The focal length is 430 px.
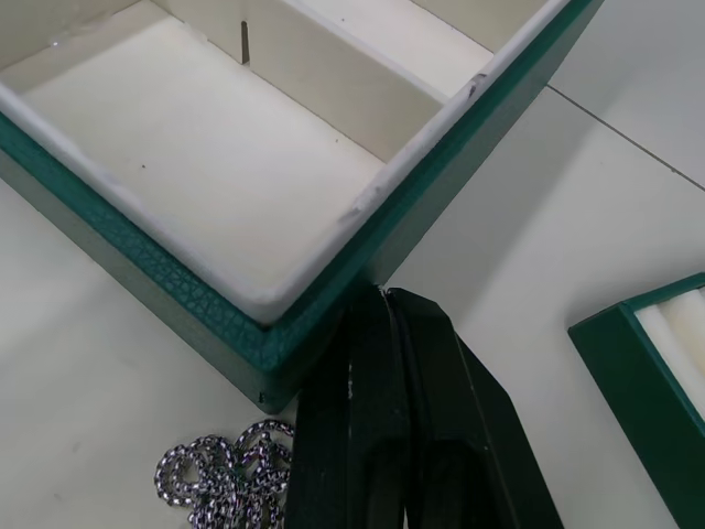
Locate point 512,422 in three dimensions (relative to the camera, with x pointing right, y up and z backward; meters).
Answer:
(0.024, -0.024, -0.063)

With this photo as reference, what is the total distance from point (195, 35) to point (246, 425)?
5.34 inches

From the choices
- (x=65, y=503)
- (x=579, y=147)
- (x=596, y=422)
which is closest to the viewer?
(x=65, y=503)

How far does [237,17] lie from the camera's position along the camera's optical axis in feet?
0.438

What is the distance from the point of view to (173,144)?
134 millimetres

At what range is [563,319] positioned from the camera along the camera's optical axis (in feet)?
0.419

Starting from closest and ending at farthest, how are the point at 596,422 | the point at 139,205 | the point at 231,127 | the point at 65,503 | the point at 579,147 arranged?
the point at 139,205 < the point at 65,503 < the point at 596,422 < the point at 231,127 < the point at 579,147

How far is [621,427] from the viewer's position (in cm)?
11.7

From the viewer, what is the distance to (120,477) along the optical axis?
94mm

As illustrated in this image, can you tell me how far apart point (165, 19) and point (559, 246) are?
0.160m

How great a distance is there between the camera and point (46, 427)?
0.317 ft

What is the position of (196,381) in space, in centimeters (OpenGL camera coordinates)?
(-3.8, -2.8, -10.3)

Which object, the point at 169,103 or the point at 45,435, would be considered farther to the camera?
the point at 169,103

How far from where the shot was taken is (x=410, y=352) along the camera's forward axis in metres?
0.066

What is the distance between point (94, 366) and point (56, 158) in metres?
0.056

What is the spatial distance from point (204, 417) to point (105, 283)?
44mm

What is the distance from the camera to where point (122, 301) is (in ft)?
0.358

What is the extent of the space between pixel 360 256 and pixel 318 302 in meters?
0.010

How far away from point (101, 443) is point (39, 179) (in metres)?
0.061

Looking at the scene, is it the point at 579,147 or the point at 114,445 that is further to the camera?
the point at 579,147

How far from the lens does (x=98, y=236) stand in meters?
0.068

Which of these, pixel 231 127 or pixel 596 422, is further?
pixel 231 127

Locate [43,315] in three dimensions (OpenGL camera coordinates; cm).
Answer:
(-7.7, -1.3, -10.6)
